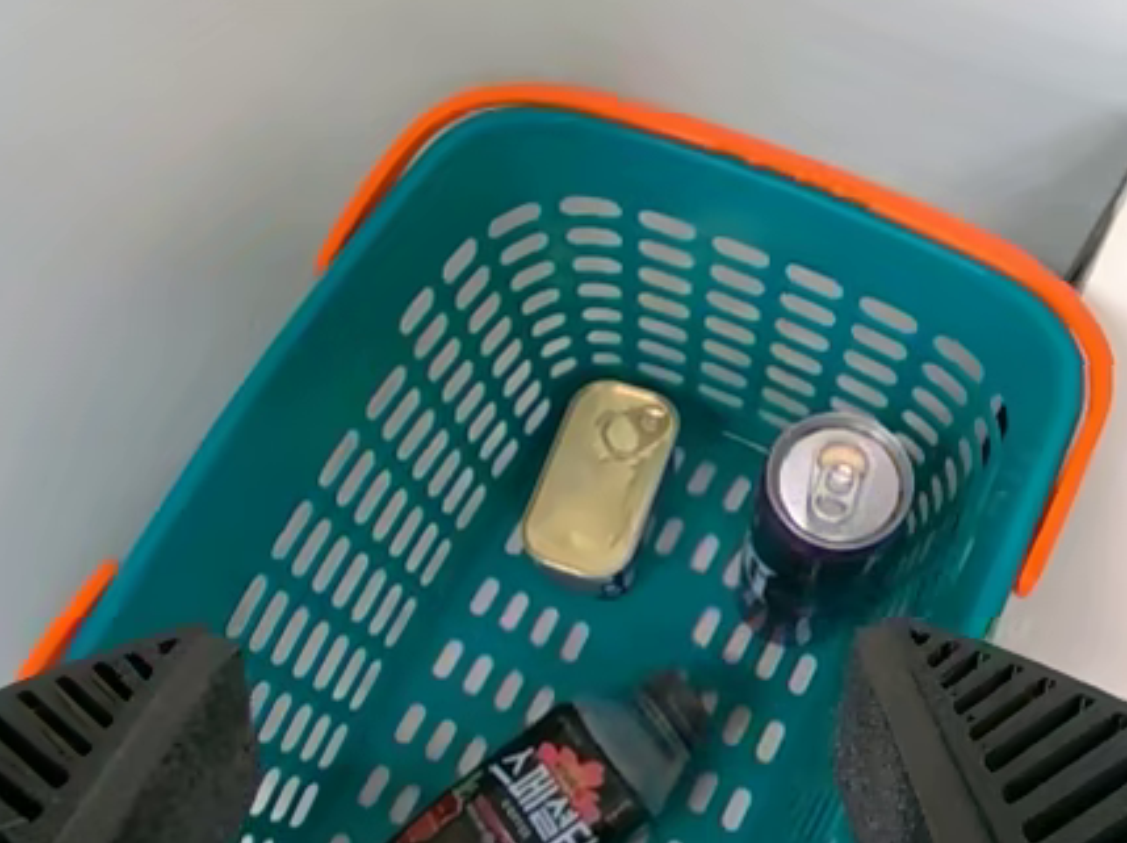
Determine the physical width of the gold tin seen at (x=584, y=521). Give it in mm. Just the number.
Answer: 55
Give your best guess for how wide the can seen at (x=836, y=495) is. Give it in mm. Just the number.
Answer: 51
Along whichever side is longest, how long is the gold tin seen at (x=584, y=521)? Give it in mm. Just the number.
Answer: 104
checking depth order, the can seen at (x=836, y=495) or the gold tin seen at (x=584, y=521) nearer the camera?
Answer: can
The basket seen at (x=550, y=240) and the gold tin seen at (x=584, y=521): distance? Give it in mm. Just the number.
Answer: 130
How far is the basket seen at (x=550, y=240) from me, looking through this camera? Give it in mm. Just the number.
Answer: 459
